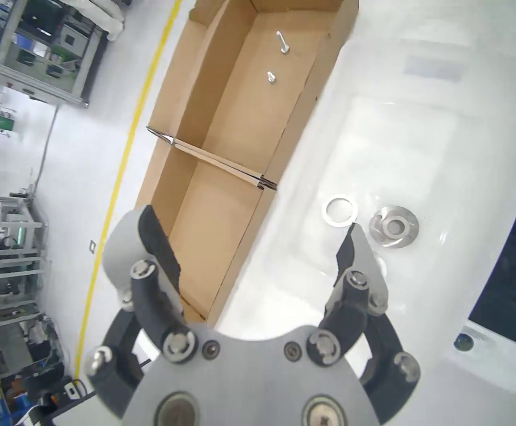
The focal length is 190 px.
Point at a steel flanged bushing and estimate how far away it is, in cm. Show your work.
Location: (393, 226)
Endpoints: (394, 206), (394, 247)
Apparent size = 247 - 206 = 41 px
True size: about 5.6 cm
Depth = focal length * true size / apparent size = 190 * 5.6 / 41 = 26.0 cm
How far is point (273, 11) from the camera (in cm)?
35.2
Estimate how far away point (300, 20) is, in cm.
32.6
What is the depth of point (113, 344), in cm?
6.8
